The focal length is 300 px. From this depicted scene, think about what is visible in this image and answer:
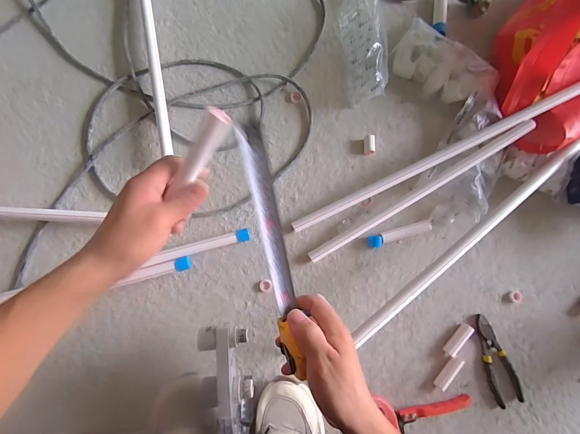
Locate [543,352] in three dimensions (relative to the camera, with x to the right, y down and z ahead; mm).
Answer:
(470, 252, 557)

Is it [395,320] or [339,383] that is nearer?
[339,383]

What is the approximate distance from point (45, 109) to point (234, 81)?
0.357 meters

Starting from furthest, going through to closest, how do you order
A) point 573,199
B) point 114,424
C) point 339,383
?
point 573,199 > point 114,424 > point 339,383

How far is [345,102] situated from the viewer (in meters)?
0.592

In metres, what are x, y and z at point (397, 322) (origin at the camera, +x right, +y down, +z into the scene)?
(0.196, 0.193, 0.546)

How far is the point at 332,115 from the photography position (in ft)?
1.939

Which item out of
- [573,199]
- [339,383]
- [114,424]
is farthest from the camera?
[573,199]

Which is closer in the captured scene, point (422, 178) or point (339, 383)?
point (339, 383)

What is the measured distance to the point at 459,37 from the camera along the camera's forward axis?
65.3cm

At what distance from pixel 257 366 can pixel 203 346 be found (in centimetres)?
12.9

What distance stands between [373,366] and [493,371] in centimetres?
21.4

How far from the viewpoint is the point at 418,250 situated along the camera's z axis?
1.855 feet

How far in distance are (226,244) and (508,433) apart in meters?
0.603

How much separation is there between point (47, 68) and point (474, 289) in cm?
91.2

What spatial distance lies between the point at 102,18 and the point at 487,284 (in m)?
0.905

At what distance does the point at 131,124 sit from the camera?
1.851 feet

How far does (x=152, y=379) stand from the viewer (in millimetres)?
501

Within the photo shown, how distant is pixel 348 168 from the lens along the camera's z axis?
1.910 feet

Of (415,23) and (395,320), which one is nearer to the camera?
(395,320)

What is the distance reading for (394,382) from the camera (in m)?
0.531

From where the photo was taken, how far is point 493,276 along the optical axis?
568mm

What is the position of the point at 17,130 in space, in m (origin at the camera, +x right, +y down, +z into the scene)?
(-0.502, -0.160, 0.553)
